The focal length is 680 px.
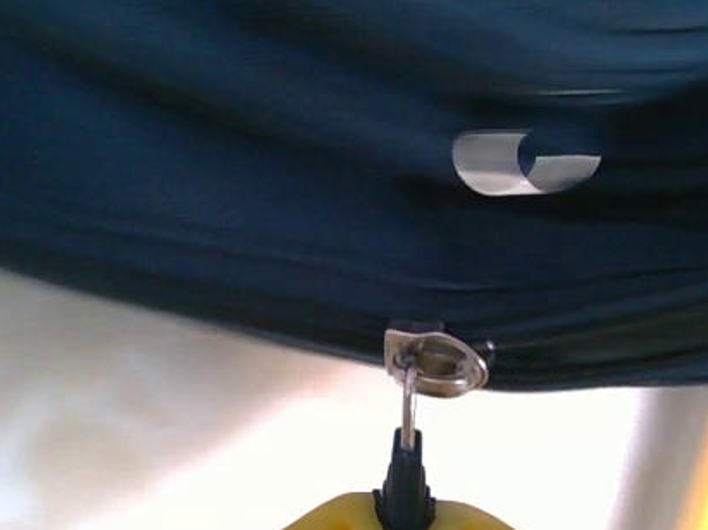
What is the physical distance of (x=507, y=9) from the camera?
0.129m

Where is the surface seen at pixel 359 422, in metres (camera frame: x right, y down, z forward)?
(0.001, 0.032, 0.135)

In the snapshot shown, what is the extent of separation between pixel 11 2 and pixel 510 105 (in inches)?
3.60

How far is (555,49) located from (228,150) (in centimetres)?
6.5

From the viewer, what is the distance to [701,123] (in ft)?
0.416

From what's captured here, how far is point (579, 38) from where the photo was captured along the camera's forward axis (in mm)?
128

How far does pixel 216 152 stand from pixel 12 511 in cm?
7.8

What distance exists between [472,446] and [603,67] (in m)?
0.080

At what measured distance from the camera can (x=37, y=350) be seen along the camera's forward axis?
0.127m

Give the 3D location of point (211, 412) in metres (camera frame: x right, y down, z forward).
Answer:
(-0.027, 0.029, 0.132)

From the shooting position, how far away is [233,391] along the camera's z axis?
132mm

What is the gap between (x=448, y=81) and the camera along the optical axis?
5.08 inches

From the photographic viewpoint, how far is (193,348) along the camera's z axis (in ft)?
0.427

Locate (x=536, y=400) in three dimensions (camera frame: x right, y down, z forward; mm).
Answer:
(38, 28, 139)

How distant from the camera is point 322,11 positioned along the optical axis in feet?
0.414

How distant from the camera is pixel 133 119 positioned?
0.418ft

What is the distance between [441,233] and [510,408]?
40 mm

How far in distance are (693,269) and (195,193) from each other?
0.311ft
